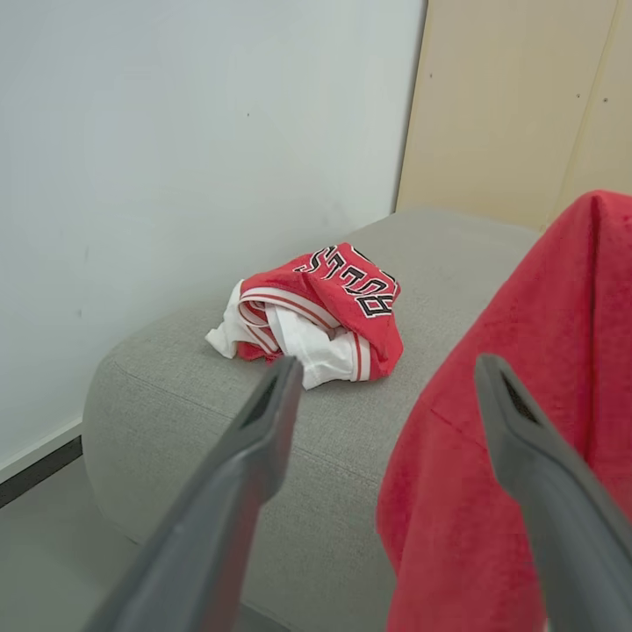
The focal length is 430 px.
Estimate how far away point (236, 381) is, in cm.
43.3
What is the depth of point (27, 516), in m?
0.61
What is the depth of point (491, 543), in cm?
18.2
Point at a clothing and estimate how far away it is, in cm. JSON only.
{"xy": [309, 310], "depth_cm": 42.0}
